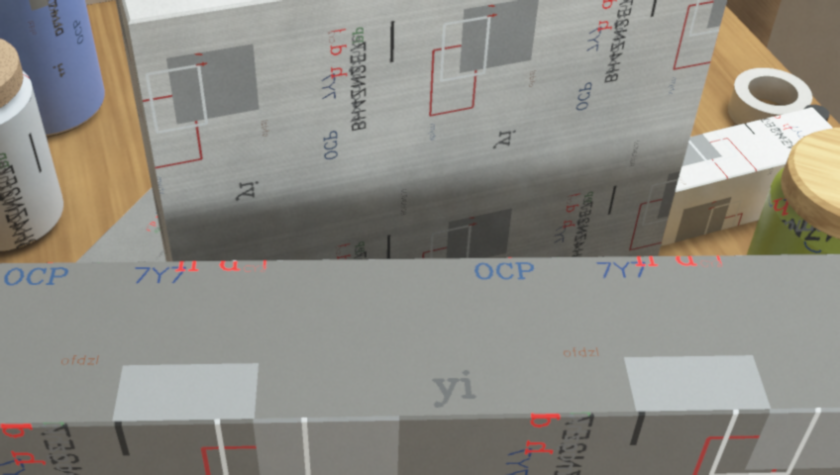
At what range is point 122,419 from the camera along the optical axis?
10.50 inches

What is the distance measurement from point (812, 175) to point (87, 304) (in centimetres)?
29.7

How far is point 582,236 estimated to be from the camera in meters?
0.41

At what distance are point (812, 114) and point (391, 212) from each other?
0.36m

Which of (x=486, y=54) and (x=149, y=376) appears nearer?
(x=149, y=376)

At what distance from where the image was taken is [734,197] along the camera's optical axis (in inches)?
23.84

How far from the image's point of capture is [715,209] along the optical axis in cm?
60.7

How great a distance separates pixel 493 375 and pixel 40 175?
1.231 feet

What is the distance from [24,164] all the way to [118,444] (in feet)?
1.08

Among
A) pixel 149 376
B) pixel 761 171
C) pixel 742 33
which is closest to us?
pixel 149 376

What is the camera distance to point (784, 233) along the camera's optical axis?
45.3cm

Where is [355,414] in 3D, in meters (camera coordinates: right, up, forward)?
(-0.016, -0.044, 0.270)

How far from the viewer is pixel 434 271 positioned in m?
0.31

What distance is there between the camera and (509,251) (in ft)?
1.33

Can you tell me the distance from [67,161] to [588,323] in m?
0.44

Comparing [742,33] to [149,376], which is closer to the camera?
[149,376]

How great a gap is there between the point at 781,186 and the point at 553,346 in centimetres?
21.8

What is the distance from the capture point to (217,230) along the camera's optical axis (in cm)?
35.0

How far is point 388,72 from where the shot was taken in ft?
1.08

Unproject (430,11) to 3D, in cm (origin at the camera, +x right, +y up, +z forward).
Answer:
(0.3, 6.7, 31.8)

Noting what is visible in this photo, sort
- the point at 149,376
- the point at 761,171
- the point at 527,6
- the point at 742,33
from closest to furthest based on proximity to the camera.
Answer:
the point at 149,376
the point at 527,6
the point at 761,171
the point at 742,33

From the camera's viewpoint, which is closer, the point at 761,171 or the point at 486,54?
the point at 486,54

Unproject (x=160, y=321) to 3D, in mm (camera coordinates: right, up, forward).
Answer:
(-70, -23, 290)
